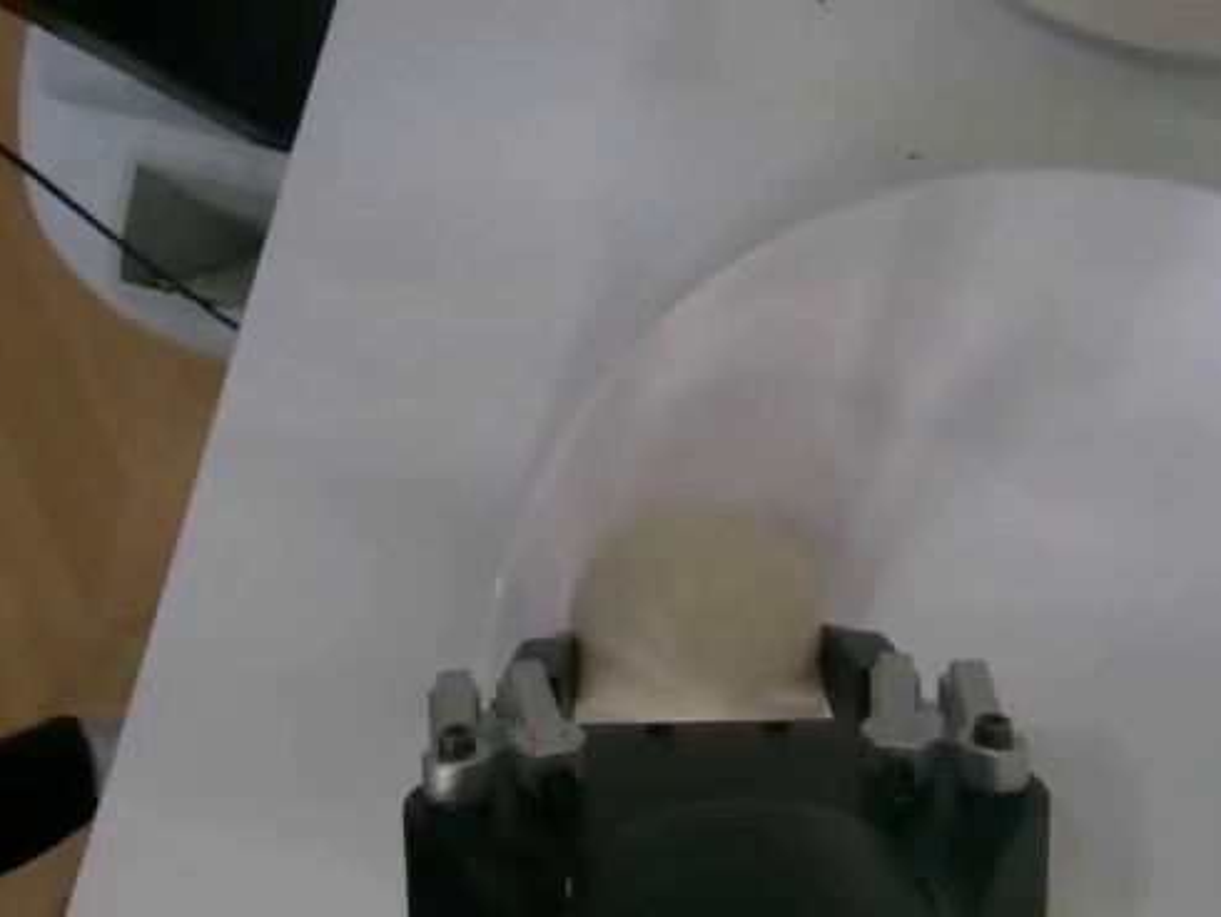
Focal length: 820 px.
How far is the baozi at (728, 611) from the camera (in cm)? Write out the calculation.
Physical span ≈ 6.9 cm
Edge pixels: (571, 617), (820, 608)
Span in pixels = √((820 - 571)² + (617 - 608)²) = 249 px
Distance = focal length × physical span / span in pixels = 820 × 6.9 / 249 = 22.7 cm
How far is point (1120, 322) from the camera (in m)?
0.234
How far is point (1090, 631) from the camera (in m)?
0.241
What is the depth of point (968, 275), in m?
0.234
